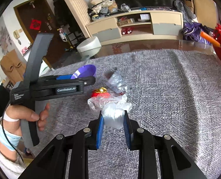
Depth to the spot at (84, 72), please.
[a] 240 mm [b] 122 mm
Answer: a
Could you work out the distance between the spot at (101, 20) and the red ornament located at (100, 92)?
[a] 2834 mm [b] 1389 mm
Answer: b
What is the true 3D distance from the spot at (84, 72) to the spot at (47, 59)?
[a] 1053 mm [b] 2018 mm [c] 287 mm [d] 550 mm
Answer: b
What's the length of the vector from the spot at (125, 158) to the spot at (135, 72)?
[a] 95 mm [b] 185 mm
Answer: b
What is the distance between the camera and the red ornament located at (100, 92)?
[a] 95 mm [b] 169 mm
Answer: b
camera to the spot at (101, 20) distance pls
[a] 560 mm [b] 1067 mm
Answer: b
